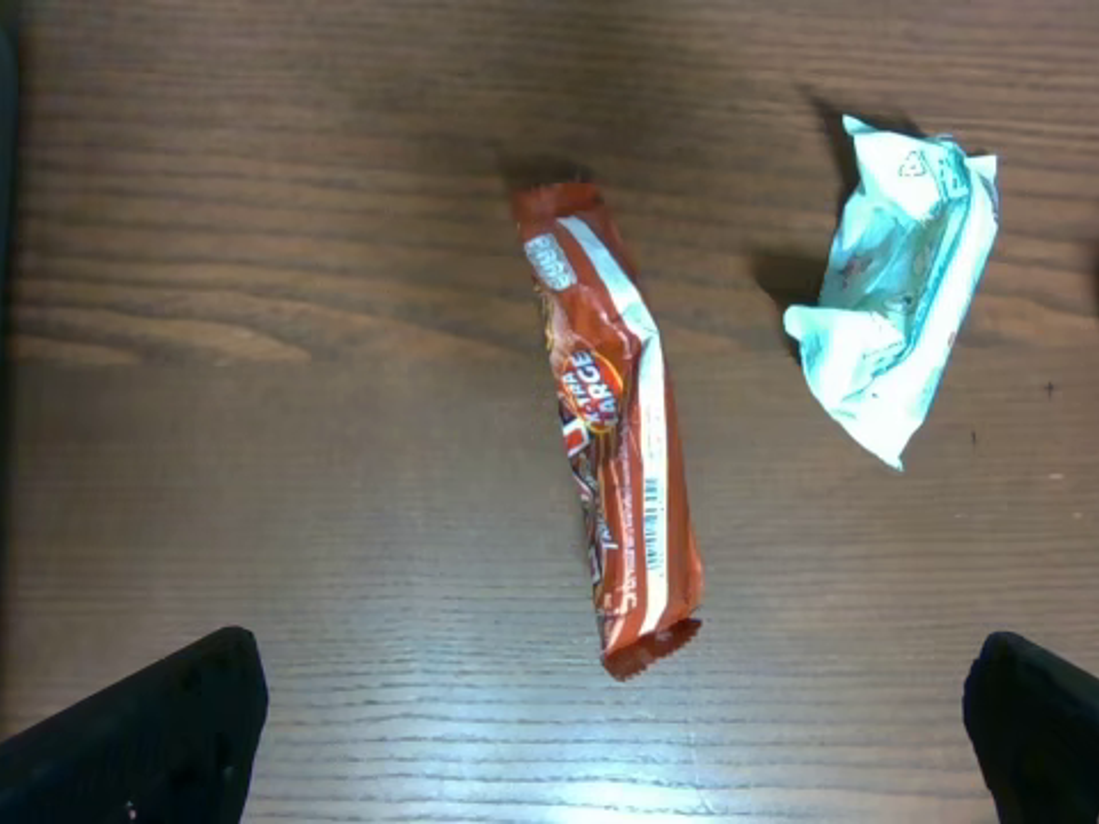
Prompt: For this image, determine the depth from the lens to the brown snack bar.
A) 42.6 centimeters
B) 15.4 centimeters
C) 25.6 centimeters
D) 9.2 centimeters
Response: C

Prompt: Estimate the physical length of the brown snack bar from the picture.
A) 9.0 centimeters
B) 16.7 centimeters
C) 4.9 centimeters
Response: B

